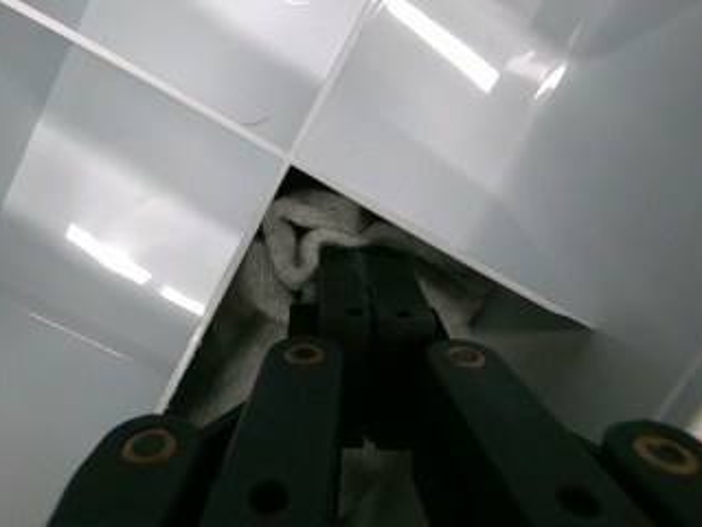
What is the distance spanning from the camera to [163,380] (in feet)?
0.42

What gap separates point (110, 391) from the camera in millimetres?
116

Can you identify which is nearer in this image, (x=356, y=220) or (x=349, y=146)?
(x=356, y=220)

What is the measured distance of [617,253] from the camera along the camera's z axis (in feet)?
0.29

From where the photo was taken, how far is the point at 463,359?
6.4 centimetres

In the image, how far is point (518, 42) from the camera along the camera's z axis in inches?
4.89

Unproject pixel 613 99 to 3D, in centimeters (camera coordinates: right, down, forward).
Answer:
(5.8, -3.6, 10.9)

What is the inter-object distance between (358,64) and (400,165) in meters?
0.03

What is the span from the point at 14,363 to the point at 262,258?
0.07 metres

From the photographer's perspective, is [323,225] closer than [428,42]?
Yes

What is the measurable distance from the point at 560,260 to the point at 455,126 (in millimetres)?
47

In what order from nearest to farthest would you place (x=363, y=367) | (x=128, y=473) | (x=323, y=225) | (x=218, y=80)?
(x=128, y=473)
(x=363, y=367)
(x=323, y=225)
(x=218, y=80)

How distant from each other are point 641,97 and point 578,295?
0.04m

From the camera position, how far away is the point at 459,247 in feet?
0.43

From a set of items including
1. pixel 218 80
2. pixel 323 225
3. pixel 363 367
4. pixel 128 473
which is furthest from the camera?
pixel 218 80

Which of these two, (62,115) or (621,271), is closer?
(621,271)

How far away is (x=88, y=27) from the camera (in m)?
0.11

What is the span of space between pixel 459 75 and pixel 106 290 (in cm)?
11.0

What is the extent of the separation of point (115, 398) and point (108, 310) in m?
0.03

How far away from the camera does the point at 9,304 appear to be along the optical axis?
12.1cm

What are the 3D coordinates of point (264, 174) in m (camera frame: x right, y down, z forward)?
(-0.023, -0.023, 0.124)

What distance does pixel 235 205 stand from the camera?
125 millimetres

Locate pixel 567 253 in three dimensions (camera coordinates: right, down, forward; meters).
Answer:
(0.043, -0.002, 0.098)
